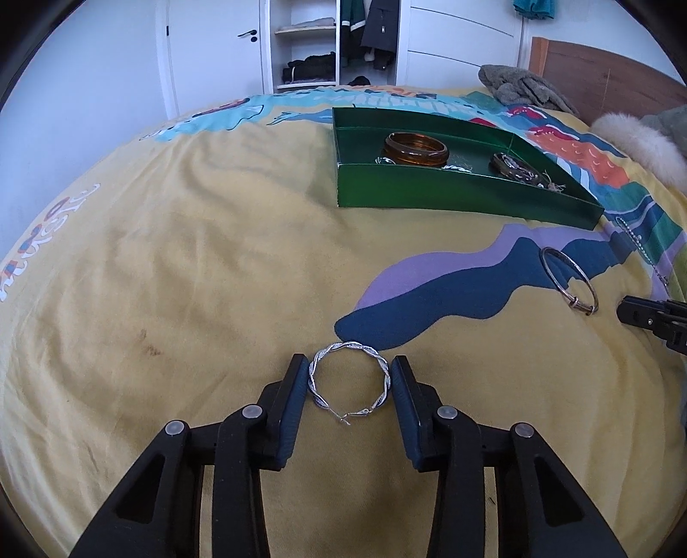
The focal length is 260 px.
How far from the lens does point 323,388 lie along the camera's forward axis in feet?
0.36

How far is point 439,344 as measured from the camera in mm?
121

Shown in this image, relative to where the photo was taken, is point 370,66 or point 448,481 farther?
point 370,66

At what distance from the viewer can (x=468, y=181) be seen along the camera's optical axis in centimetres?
17.0

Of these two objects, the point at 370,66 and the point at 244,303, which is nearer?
the point at 244,303

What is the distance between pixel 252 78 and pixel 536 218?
2.21 meters

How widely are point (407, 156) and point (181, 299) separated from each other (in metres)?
0.24

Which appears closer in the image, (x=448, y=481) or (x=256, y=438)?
(x=448, y=481)

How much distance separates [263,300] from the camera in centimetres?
13.7

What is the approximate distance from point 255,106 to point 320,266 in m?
0.60

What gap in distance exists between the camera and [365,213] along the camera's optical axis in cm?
18.3

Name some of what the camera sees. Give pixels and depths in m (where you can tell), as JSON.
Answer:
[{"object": "yellow patterned bedspread", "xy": [193, 257], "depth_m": 0.154}, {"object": "twisted silver hoop earring", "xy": [349, 379]}, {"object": "grey garment", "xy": [523, 87]}, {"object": "fluffy cushion", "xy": [639, 137]}, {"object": "open wardrobe", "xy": [317, 43]}]

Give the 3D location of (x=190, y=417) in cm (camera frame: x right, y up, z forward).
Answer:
(-7.1, -5.6, 9.3)

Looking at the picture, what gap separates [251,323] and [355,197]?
4.43 inches

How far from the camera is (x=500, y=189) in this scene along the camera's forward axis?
17.5cm

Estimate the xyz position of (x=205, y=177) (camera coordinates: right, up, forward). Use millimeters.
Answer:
(-150, 121, 228)

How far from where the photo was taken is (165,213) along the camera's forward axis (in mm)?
187

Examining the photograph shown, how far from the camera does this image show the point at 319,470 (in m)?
0.09
